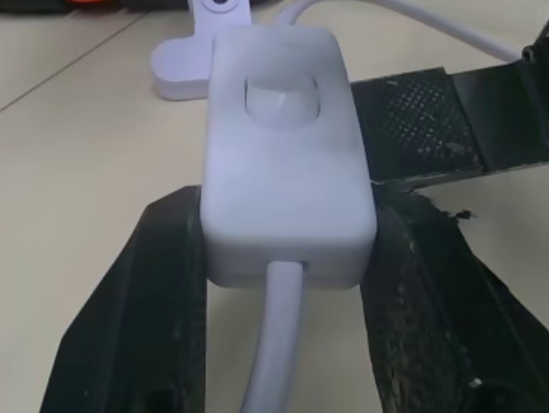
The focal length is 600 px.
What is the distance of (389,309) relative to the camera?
3.15 inches

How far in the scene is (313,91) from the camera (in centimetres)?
9.3

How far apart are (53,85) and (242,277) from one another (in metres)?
0.24

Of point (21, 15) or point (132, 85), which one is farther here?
point (21, 15)

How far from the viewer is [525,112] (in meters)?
0.14

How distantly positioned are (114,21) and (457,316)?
1.058ft

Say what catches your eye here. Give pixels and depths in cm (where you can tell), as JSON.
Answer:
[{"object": "cord", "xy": [260, 389]}, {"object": "switch", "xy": [286, 155], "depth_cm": 8.7}]

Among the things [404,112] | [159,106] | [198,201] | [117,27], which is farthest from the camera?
[117,27]

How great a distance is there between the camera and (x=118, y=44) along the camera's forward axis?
1.051 feet

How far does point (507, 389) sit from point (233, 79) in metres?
0.06

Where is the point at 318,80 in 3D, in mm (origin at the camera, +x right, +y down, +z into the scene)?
(7, -20, 95)

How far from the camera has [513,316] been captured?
68 millimetres

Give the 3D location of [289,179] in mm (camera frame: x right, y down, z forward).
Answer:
(2, -4, 85)

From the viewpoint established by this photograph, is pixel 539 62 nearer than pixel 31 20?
Yes

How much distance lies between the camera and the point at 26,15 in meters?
0.35

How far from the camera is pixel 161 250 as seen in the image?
7.7cm

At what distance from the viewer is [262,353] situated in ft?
0.26
